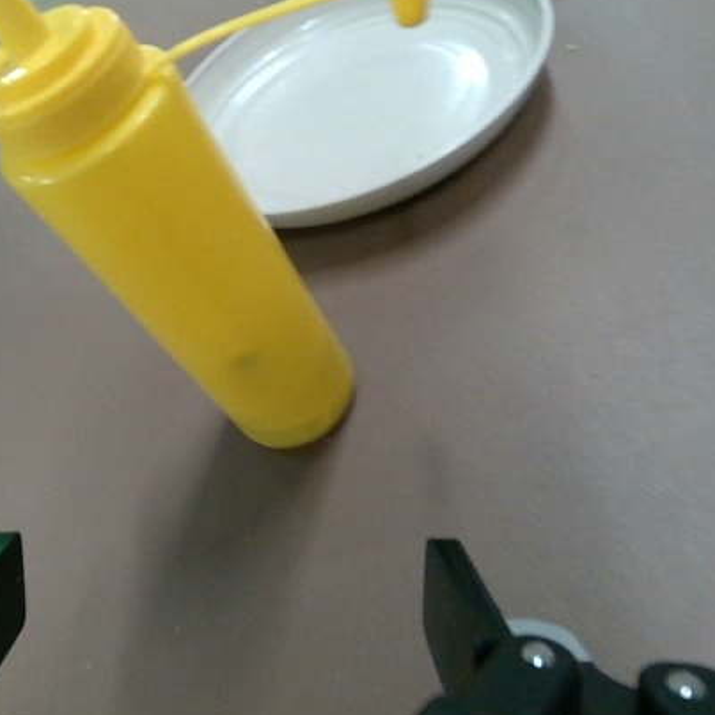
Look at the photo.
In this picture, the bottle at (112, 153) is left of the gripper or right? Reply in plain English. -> Relative to the gripper, the bottle at (112, 153) is on the left.
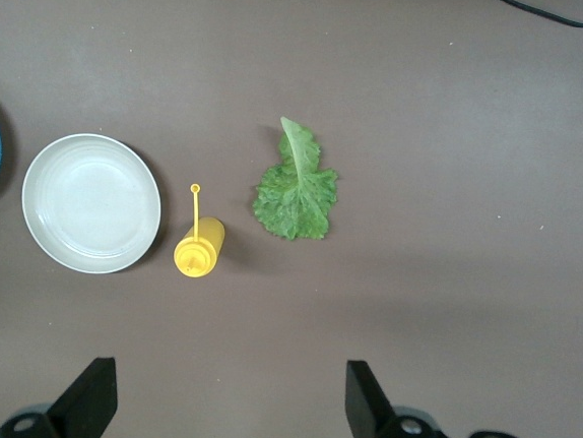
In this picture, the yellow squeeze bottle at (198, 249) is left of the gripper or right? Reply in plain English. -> Relative to the gripper, the yellow squeeze bottle at (198, 249) is on the left.
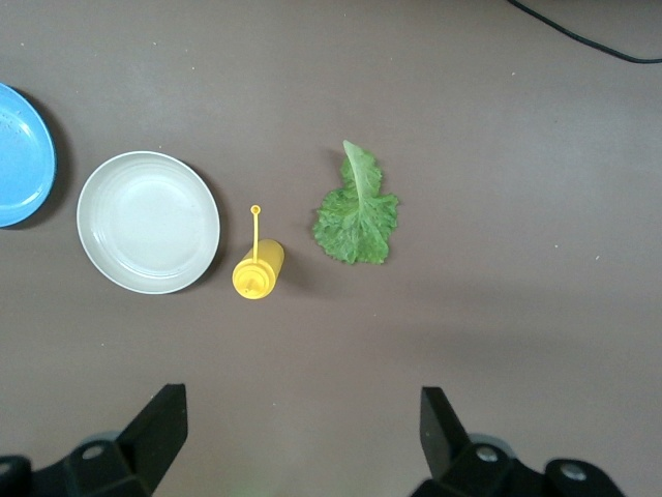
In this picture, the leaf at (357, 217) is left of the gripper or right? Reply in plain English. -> Relative to the gripper, the leaf at (357, 217) is on the right.
